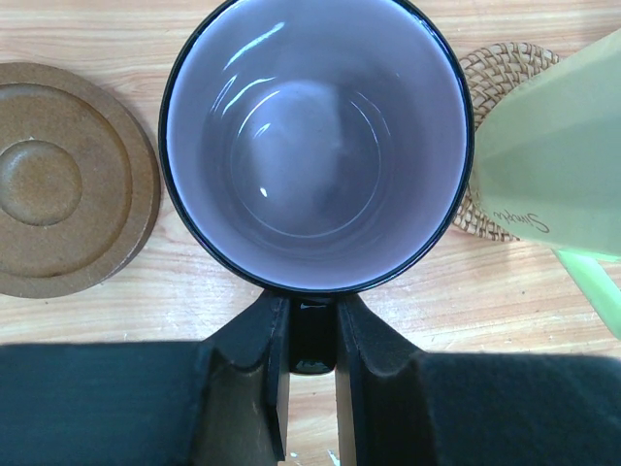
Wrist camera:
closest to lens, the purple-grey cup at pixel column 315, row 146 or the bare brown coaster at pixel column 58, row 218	The purple-grey cup
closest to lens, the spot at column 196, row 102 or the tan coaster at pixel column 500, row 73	The spot at column 196, row 102
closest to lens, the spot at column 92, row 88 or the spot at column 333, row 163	The spot at column 333, row 163
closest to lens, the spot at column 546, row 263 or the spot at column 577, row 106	The spot at column 577, row 106
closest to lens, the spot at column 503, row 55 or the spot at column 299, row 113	The spot at column 299, row 113
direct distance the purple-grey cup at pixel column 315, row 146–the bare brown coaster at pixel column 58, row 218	13.5 cm
